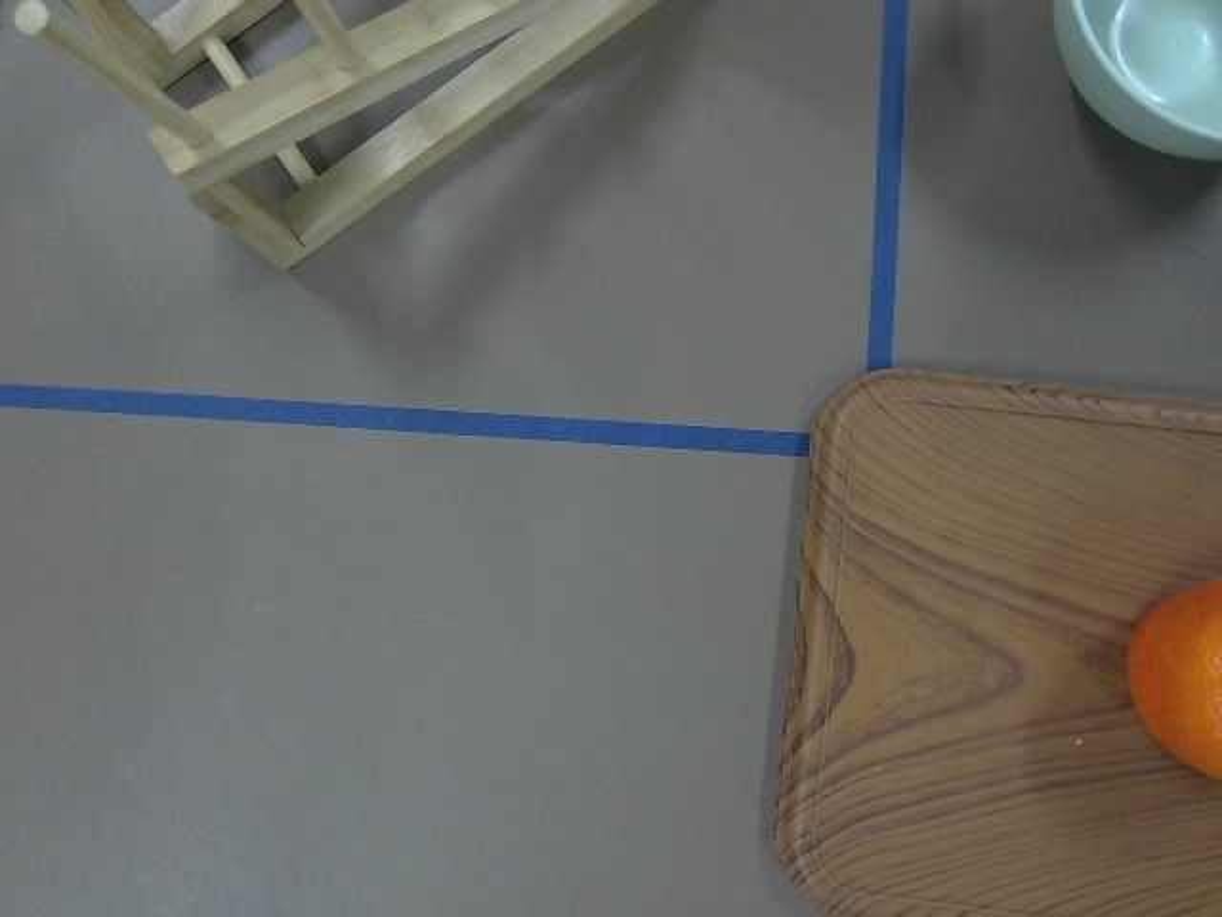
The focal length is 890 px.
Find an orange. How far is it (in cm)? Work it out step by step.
Location: (1177, 639)
Opposite edges: (1174, 597), (1174, 753)
Span in the image = 753 - 597 = 156 px
Physical span ≈ 5.5 cm
Depth = focal length · physical span / span in the image = 890 · 5.5 / 156 = 31.4 cm
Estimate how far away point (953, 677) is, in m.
0.341
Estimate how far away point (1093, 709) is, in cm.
33.8
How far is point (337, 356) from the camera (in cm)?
38.1
